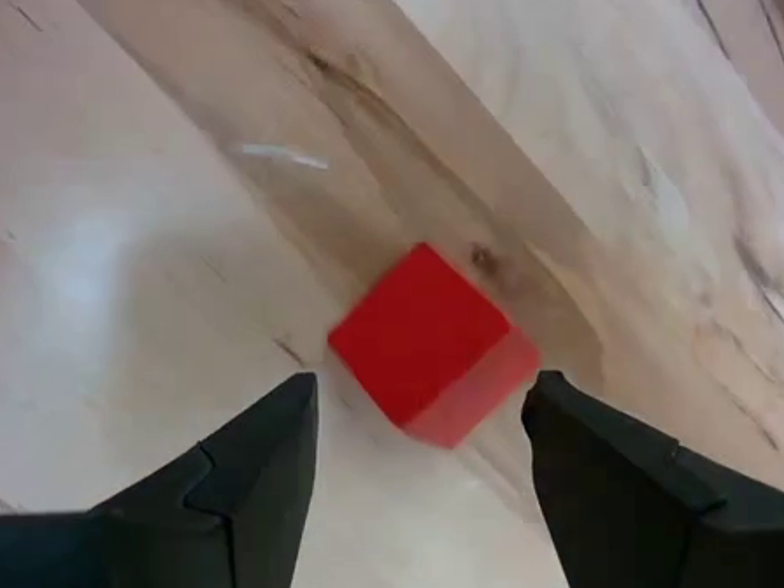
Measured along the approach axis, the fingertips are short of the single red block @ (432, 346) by 0.6 inches.
